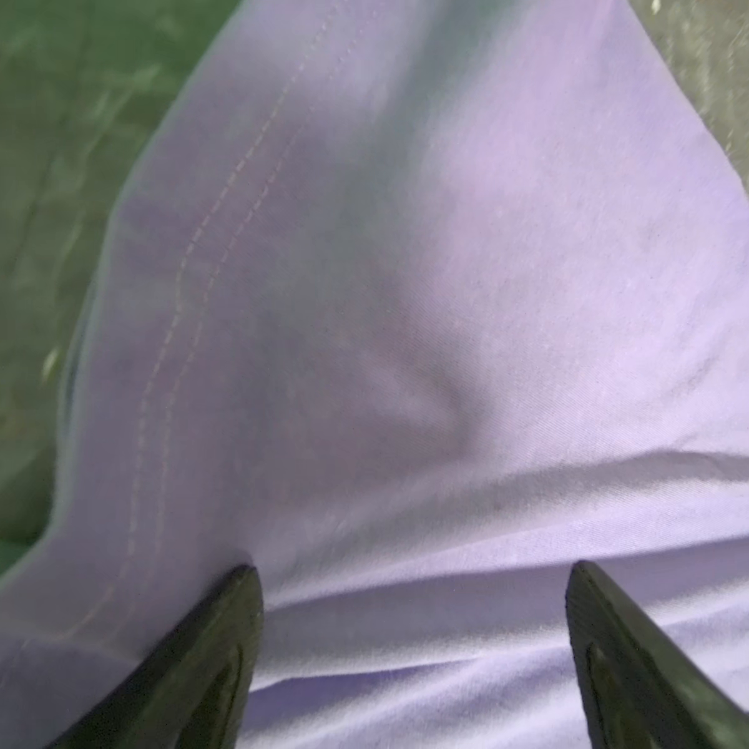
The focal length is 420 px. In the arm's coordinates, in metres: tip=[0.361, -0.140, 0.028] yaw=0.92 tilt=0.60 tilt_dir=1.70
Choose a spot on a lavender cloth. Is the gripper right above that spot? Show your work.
Lavender cloth: at (467, 347)
Spot straight below the gripper: (386, 569)
Offset right in the image ≈ 0.021 m
Offset up in the image ≈ 0.053 m
Image right, in the arm's axes = (cos(yaw), sin(yaw)) = (cos(0.92), sin(0.92)) = (0.606, 0.796)
Image up, in the arm's axes = (-sin(yaw), cos(yaw)) = (-0.796, 0.606)
Move = offset right · image right + offset up · image up = 0.021 · (0.606, 0.796) + 0.053 · (-0.796, 0.606) = (-0.029, 0.049) m
Goal = tip + move = (0.361, -0.140) + (-0.029, 0.049) = (0.332, -0.091) m
Distance to move = √((-0.029)² + 0.049²) = 0.057 m
Lined up (within 0.02 m)? 0.057 ≥ 0.02, so no
